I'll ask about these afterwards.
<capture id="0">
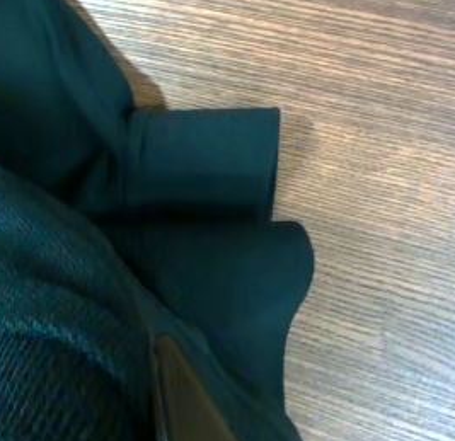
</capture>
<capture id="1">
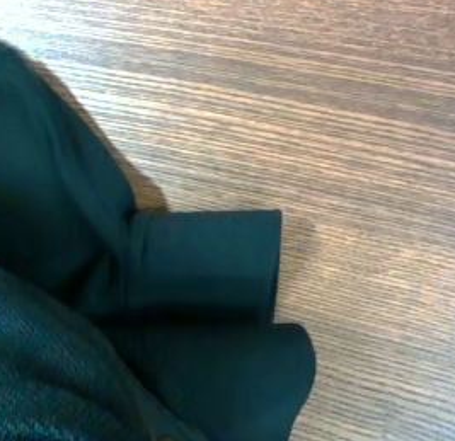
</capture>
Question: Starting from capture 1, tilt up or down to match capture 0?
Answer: Down

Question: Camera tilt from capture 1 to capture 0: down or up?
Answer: Down

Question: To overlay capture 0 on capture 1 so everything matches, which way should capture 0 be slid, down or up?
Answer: Down

